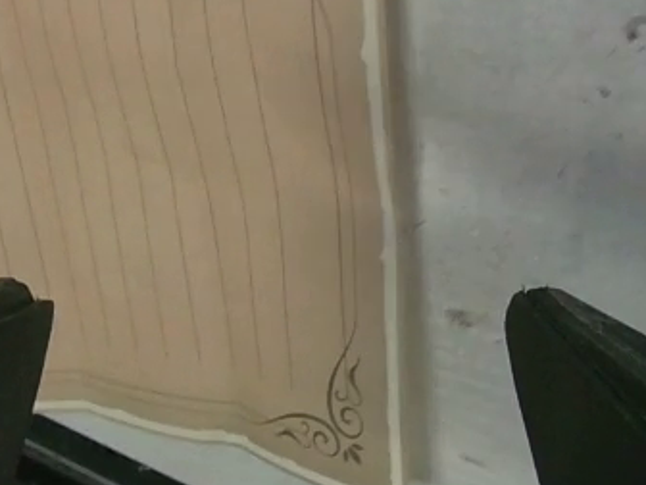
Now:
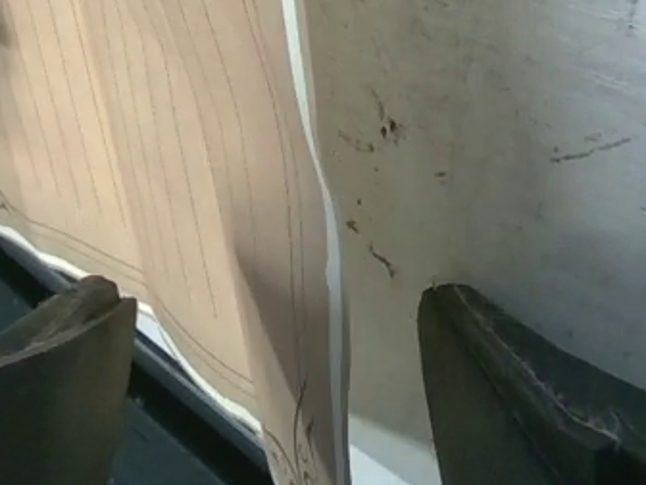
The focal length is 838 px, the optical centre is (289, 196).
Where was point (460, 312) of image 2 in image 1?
on the gripper
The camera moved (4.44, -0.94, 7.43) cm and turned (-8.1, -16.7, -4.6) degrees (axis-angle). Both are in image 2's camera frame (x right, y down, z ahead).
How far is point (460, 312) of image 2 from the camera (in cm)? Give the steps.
Same point in image 1: it moves with the camera, so can't triangulate
Estimated depth ~ 12.2 cm
